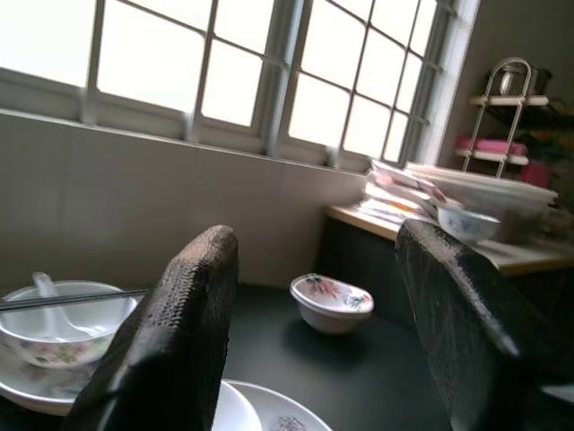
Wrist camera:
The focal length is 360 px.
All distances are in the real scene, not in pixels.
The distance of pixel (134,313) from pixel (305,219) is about 77.2 cm.
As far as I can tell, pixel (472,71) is 113.3 cm from the camera.
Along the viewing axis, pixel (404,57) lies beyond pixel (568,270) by 13.7 cm.
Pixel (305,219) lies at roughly 83.3 cm from the camera.
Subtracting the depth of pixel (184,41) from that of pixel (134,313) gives -58.1 cm.
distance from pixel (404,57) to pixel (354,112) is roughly 23.2 cm
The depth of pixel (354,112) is 96.0 cm.
